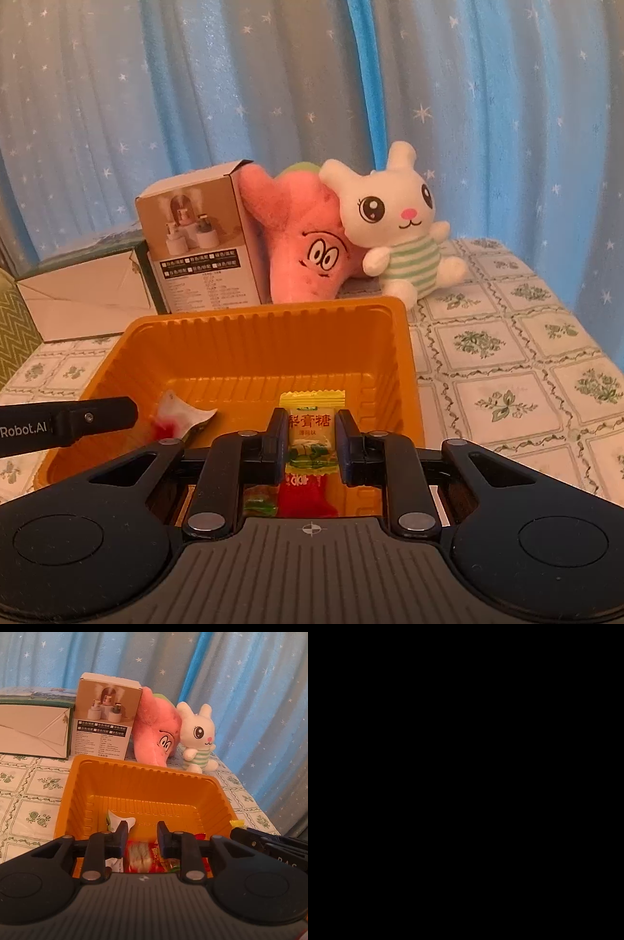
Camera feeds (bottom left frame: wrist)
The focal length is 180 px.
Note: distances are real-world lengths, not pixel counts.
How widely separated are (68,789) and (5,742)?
254 mm

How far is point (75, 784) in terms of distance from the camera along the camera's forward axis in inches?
8.85

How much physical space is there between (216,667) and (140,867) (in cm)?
61.5

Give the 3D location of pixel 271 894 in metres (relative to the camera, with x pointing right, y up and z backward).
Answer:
(0.042, -0.039, -0.044)

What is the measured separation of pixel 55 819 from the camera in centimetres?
24.2

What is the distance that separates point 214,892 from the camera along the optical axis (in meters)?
0.051

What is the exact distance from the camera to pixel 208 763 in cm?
47.6

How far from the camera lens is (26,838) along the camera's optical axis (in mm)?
198

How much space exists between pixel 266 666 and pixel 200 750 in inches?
21.11

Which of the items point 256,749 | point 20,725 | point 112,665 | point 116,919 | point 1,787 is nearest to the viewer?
point 116,919

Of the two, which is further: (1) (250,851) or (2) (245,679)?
(2) (245,679)

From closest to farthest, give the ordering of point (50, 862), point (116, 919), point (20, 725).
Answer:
point (116, 919) → point (50, 862) → point (20, 725)

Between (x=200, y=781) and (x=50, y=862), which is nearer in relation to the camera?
(x=50, y=862)

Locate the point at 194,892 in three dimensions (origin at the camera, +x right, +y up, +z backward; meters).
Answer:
(0.015, -0.037, -0.052)

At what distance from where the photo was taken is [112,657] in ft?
1.630

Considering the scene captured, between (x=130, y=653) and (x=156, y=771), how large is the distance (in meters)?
0.484

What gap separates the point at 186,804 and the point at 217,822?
0.260ft

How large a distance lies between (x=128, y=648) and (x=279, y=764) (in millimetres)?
900

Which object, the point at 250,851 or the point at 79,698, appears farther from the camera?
the point at 79,698

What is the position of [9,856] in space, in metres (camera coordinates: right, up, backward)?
(-0.195, -0.098, -0.167)

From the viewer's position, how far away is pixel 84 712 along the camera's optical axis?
12.85 inches

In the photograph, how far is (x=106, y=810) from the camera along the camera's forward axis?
28.9cm

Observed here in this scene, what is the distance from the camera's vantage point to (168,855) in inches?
3.83
